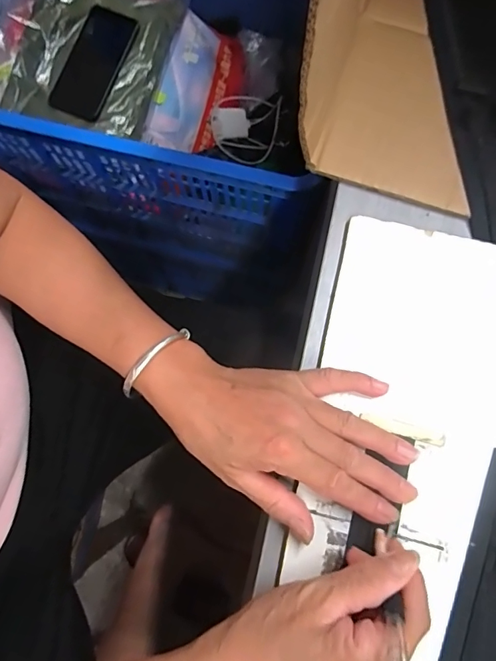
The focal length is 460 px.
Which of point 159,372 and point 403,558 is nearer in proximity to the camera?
point 403,558

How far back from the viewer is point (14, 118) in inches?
21.30

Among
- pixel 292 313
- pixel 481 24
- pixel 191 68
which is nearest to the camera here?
pixel 481 24

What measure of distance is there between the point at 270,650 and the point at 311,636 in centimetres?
2.3

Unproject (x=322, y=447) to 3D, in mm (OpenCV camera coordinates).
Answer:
(48, 76, 298)

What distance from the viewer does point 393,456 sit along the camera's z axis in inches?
11.95

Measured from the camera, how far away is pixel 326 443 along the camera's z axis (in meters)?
0.300

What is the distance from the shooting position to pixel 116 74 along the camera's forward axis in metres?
0.681

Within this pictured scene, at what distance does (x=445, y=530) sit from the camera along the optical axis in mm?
304

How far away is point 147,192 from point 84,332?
1.258 feet

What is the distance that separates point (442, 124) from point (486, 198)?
0.106 metres

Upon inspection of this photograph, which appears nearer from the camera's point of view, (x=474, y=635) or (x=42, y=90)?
(x=474, y=635)

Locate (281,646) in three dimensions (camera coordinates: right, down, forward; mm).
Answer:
(17, 162, 235)

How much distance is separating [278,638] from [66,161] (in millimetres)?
614

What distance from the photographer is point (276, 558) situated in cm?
30.6

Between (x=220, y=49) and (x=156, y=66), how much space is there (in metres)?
0.133

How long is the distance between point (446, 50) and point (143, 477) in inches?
36.37

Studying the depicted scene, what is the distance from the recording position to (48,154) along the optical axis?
625mm

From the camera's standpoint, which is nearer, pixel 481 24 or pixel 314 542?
pixel 314 542

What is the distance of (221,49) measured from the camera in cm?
76.6

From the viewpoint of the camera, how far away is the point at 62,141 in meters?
0.552

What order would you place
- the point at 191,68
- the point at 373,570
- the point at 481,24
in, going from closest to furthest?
the point at 373,570 < the point at 481,24 < the point at 191,68

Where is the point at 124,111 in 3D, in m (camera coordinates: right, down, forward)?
(-0.185, -0.329, 0.688)
